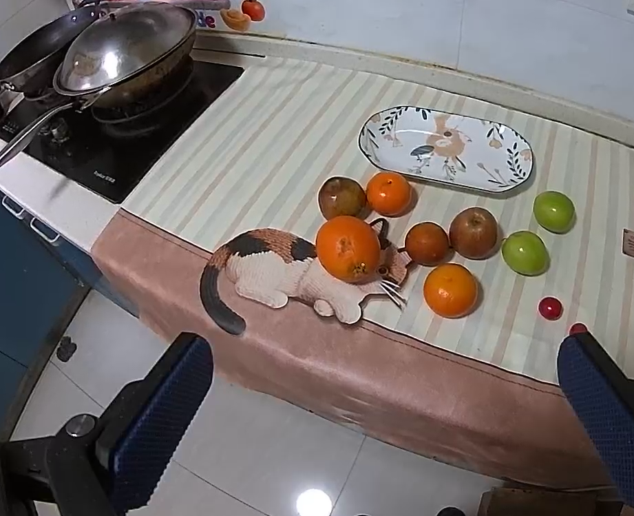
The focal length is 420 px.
Operator: So how far away from us is the point at [41, 85] in this picture?
Robot: I'd say 0.802 meters.
Operator: How much larger is the depth of the point at [375, 497] than that of the point at [235, 6]?
Robot: 0.253 meters farther.
Operator: Could you tell me how far apart the point at [213, 130] and the point at [46, 375] really are?
Robot: ~1.294 meters
Operator: How much distance separates the camera from the point at [213, 130]?
Robot: Looks like 0.750 meters.
Operator: Give the depth of the point at [283, 285] relative to the camera.
Robot: I'd say 0.560 meters.
